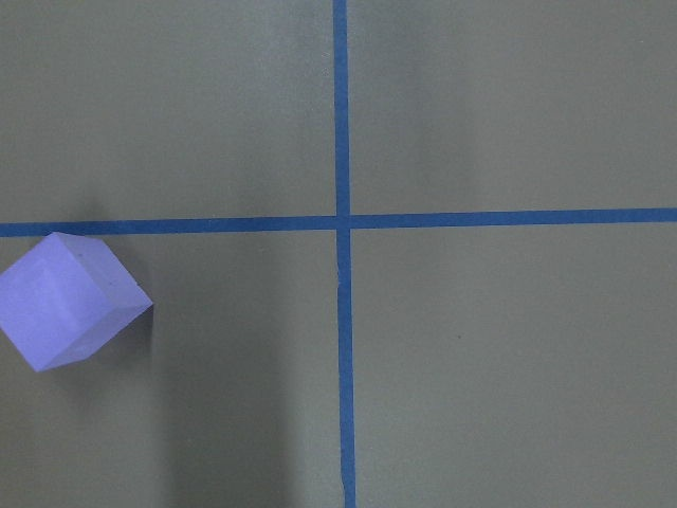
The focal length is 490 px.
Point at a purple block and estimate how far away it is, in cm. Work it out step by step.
Position in the image: (69, 295)
Opposite edges: (12, 342), (115, 257)
Size in the image = √((115 − 12)² + (342 − 257)²) = 134 px
True size ≈ 8.1 cm
Depth = focal length × true size ÷ size in the image = 490 × 8.1 ÷ 134 = 29.6 cm
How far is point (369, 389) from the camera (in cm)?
34.9
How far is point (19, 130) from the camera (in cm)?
35.4
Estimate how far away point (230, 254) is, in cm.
35.2
